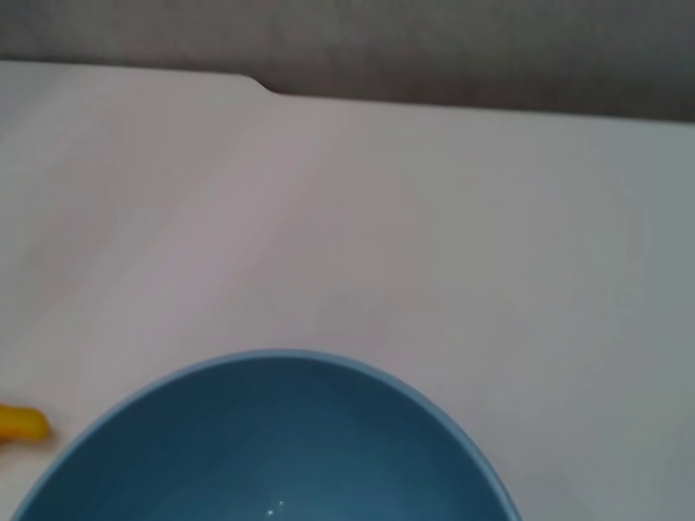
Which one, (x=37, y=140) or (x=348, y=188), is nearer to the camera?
(x=348, y=188)

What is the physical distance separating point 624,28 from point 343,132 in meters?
0.210

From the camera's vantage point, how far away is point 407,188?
453mm

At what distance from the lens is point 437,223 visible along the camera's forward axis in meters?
0.421

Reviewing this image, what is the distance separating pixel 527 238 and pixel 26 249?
359 millimetres

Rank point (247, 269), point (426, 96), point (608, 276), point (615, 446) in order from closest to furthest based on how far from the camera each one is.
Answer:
point (615, 446), point (608, 276), point (247, 269), point (426, 96)

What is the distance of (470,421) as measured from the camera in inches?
12.33

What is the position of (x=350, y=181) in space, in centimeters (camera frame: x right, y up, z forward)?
(-0.3, 5.8, 47.1)

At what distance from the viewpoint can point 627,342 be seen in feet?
1.077

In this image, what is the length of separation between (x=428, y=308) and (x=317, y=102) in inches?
10.26

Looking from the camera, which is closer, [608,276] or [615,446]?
[615,446]

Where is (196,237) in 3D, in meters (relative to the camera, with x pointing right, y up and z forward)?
(-0.111, 0.017, 0.460)

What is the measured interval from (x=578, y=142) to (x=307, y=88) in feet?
0.852

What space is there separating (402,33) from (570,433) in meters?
0.342

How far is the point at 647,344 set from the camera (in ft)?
1.066

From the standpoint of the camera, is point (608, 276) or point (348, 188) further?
point (348, 188)

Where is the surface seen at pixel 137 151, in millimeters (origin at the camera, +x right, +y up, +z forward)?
(-185, 94, 562)

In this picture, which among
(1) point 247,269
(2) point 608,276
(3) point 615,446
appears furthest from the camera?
(1) point 247,269

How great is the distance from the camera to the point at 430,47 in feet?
1.689

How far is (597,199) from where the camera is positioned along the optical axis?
406 millimetres

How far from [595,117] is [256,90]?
29.1 cm

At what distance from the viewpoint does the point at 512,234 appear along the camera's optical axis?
1.308 feet

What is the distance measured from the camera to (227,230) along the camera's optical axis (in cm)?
45.9
